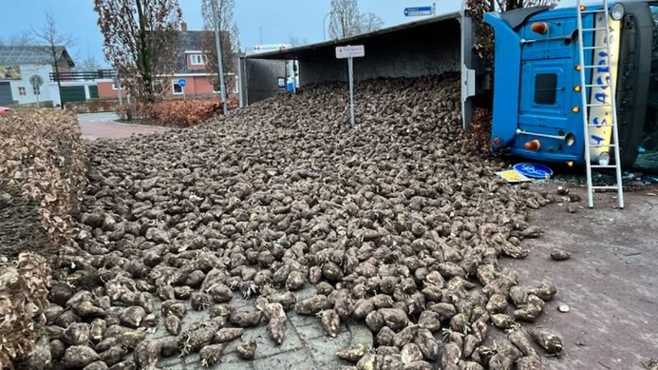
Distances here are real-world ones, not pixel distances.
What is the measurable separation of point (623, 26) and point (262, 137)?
6255mm

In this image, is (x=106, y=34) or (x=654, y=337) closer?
(x=654, y=337)

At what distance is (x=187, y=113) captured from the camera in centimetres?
1751

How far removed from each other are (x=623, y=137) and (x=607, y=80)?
2.50 ft

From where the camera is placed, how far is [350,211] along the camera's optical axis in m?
4.48

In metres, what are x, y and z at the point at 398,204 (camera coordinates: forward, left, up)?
(4.76, -0.78, -0.20)

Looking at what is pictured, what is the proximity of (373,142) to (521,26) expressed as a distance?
298 cm

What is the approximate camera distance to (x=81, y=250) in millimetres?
3593

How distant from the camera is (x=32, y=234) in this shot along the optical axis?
2.85 meters

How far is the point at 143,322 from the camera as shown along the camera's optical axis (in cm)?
282

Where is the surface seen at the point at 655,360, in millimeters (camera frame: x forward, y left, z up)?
(2280, -1786, -955)

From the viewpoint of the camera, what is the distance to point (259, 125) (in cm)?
1078

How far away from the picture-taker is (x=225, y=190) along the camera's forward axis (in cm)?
533

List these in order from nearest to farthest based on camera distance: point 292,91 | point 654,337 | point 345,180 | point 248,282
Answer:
point 654,337
point 248,282
point 345,180
point 292,91

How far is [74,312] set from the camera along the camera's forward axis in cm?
282

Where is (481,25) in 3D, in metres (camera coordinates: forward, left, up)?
(7.76, -2.88, 3.00)

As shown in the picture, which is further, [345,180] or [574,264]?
[345,180]

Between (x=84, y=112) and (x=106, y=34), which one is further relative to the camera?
(x=84, y=112)

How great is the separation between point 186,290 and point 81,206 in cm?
202

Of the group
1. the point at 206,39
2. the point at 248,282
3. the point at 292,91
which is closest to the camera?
the point at 248,282

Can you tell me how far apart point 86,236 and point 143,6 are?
19793 millimetres

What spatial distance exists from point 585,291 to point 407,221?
1.65 metres

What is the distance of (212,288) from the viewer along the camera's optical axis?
3.12 m
